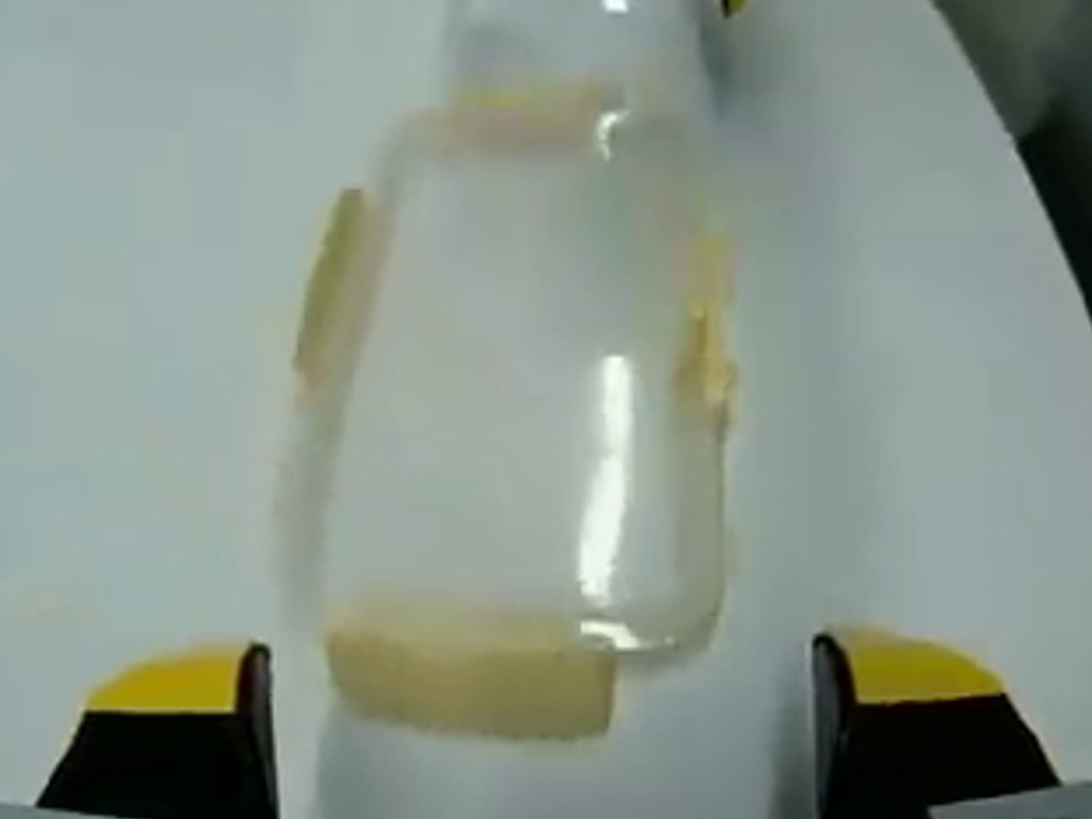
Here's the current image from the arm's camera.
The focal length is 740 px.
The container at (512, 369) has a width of 5 in.
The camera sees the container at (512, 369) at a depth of 8 in.
